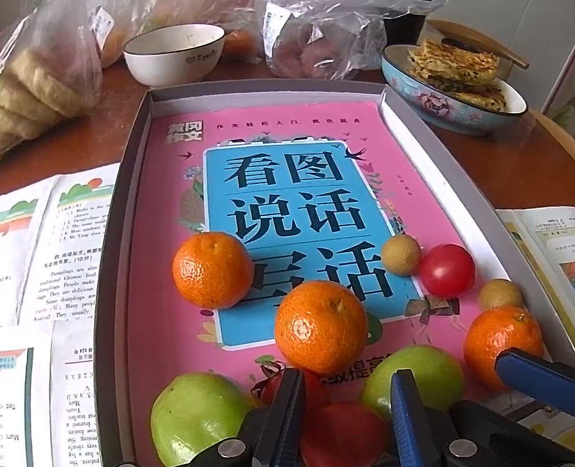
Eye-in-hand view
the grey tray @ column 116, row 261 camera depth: 18 cm
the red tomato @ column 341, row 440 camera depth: 10 cm
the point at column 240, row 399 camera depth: 11 cm
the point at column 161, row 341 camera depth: 16 cm
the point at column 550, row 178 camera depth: 33 cm
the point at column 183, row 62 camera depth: 32 cm
